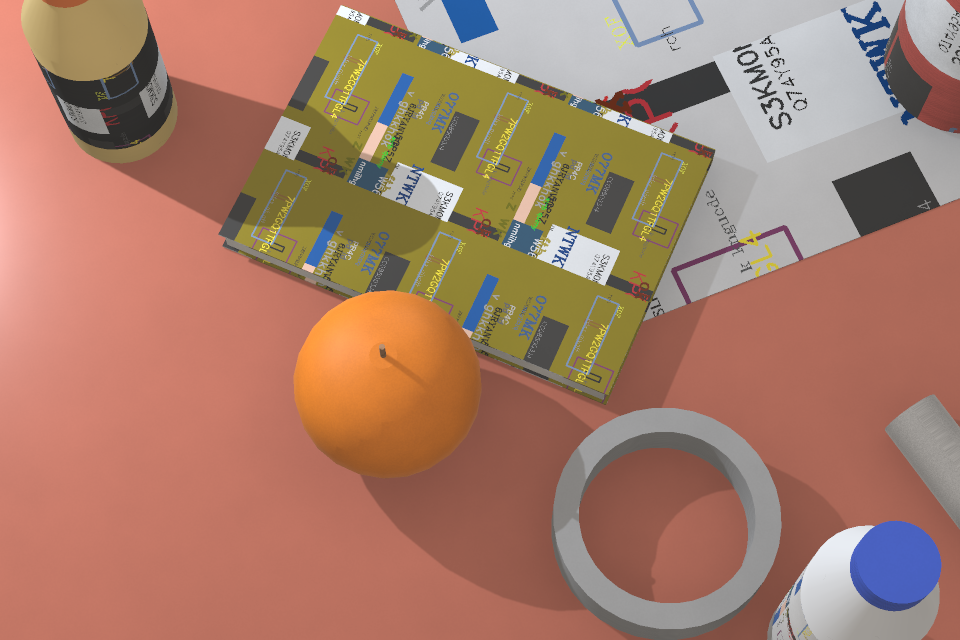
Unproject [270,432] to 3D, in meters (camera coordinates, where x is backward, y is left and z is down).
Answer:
(-0.819, 0.095, 0.051)

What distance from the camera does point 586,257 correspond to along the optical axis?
2.732 feet

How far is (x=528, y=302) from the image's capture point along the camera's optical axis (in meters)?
0.82

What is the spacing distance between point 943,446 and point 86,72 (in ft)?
1.33

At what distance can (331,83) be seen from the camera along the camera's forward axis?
866 mm

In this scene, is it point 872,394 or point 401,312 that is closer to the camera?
point 401,312

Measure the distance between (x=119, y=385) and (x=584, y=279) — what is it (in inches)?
8.57

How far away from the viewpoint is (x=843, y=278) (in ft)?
2.77

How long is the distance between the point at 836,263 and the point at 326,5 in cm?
27.9

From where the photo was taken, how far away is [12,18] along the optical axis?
896mm

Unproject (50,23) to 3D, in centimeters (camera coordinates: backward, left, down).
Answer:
(-76.6, 18.1, -12.5)

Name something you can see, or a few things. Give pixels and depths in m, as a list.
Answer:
- bottle (864, 587): 0.644 m

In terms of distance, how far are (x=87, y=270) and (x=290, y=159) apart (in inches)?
4.25

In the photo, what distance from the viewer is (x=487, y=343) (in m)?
0.82

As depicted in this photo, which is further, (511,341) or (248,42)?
(248,42)

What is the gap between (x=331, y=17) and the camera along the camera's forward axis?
2.939ft

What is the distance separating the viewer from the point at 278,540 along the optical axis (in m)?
0.80

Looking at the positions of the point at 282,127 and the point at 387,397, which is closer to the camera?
the point at 387,397
